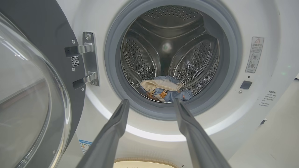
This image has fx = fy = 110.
From this vantage point, how far off is the surface at [183, 27]? In centimeters, please. No need to be exact. Answer: 44 cm
I need to know: is the surface at [113, 54] over 50 cm from the camera? True or false? Answer: false
Identify whichever of the surface at [146, 158] and the surface at [102, 32] lies farther from the camera. Answer: the surface at [146, 158]
i need the depth for the surface at [96, 127]
In centimeters, please. No need to be exact. Answer: 34 cm
